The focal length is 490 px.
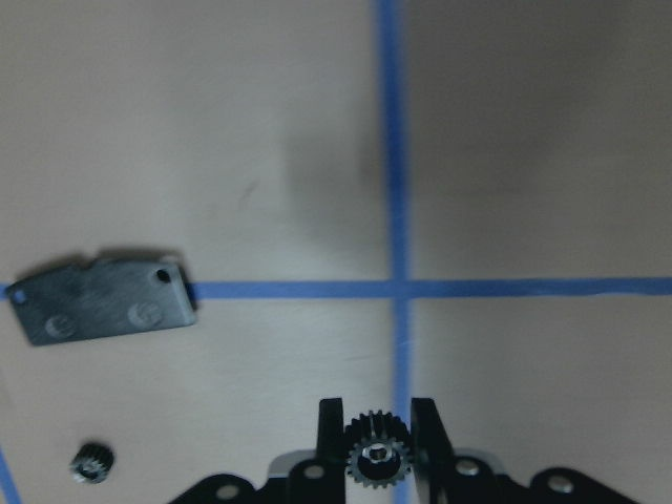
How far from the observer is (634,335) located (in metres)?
0.251

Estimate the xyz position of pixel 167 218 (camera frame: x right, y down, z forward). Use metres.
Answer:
(-0.083, -0.015, 0.232)

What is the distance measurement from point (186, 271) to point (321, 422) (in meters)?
0.130

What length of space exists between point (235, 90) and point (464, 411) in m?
0.205

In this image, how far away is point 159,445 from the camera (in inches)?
11.25

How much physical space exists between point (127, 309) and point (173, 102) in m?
0.103

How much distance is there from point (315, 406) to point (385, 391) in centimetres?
4.1

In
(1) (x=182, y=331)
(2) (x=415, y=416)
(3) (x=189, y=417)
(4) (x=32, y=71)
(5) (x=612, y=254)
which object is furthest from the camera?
(3) (x=189, y=417)

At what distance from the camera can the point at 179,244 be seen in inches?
9.32

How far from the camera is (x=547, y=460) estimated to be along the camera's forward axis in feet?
0.930

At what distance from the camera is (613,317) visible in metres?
0.247

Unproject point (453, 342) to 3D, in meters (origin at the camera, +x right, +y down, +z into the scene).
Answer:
(0.059, 0.048, 0.255)

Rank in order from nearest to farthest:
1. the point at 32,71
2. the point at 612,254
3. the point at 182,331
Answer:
the point at 32,71, the point at 612,254, the point at 182,331

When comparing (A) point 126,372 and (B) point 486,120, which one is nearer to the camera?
(B) point 486,120

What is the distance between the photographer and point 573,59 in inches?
7.93

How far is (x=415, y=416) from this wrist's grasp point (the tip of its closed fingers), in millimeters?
21

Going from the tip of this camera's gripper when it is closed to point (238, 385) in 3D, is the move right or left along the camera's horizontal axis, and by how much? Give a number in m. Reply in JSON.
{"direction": "left", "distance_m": 0.068}

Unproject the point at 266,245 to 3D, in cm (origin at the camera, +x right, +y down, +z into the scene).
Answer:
(-3.6, -0.3, 23.6)

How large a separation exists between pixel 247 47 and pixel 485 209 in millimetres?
127

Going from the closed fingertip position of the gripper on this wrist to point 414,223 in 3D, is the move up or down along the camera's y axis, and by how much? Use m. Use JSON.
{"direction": "up", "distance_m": 0.072}

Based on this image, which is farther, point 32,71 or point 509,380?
point 509,380

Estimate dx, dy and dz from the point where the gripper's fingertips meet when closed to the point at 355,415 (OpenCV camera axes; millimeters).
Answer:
(-3, 34, 113)

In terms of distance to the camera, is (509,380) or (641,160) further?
(509,380)

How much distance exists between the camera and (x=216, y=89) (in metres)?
0.209

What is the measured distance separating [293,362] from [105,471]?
0.135 m

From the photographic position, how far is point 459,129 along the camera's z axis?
21.3cm

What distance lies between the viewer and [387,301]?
0.246m
